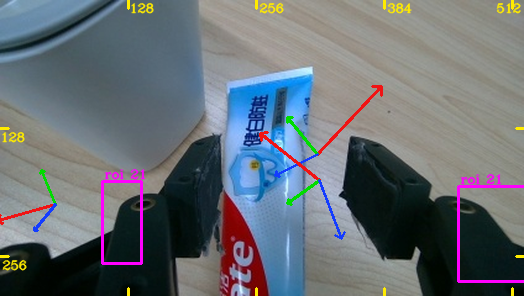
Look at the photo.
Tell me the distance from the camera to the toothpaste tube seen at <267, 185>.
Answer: 5.4 inches
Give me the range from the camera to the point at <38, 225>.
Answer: 5.6 inches
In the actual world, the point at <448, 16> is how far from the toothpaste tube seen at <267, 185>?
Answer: 9.4 inches
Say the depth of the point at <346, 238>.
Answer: 6.3 inches
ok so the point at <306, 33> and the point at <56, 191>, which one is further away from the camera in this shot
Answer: The point at <306, 33>
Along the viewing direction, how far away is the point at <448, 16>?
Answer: 9.4 inches
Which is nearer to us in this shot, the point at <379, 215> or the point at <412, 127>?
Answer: The point at <379, 215>
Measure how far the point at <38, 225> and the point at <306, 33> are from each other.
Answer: 8.4 inches
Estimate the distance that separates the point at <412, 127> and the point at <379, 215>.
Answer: 5.5 inches
